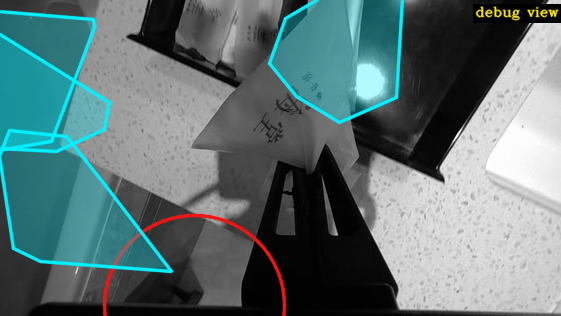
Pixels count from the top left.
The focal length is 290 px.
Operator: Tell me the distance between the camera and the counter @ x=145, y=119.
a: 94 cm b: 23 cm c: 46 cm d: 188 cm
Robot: b
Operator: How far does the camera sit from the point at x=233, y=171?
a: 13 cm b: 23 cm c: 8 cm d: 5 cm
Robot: b
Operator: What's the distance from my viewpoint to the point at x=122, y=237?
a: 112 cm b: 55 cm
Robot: b
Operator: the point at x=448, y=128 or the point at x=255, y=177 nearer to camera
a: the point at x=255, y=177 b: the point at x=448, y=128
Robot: b
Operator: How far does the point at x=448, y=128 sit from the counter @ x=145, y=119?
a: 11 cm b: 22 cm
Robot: b
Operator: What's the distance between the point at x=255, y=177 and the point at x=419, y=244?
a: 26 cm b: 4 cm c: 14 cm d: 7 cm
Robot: c
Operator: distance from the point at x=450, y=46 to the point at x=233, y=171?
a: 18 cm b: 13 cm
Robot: a
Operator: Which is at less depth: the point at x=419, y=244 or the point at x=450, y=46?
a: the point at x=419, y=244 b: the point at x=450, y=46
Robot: b
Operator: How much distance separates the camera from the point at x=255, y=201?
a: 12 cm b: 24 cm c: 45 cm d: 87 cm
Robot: b
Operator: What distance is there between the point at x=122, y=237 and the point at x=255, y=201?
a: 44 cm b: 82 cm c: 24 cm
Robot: a
